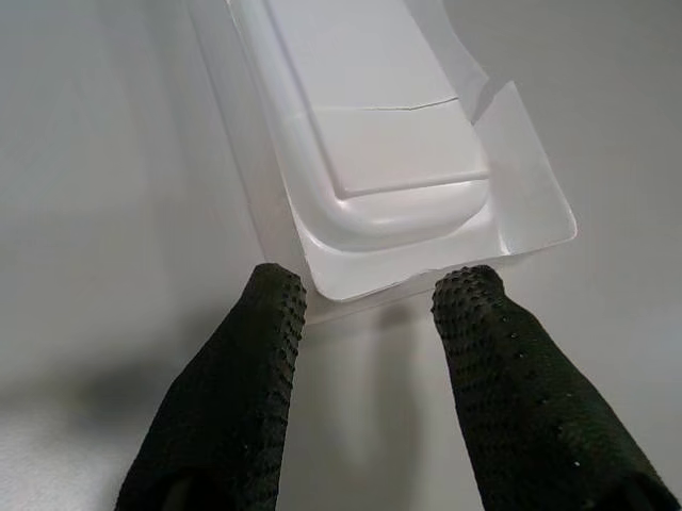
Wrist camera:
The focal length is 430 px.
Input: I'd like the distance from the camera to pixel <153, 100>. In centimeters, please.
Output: Around 13.8 cm.
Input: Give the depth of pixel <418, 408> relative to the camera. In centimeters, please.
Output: About 12.9 cm.
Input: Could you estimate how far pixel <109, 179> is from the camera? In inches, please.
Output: About 4.9 in from the camera.
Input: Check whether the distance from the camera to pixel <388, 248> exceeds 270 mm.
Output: No.
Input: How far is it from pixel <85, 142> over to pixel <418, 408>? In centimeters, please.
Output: Best guess: 12.6 cm.
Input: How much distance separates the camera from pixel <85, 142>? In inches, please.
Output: Roughly 4.9 in.
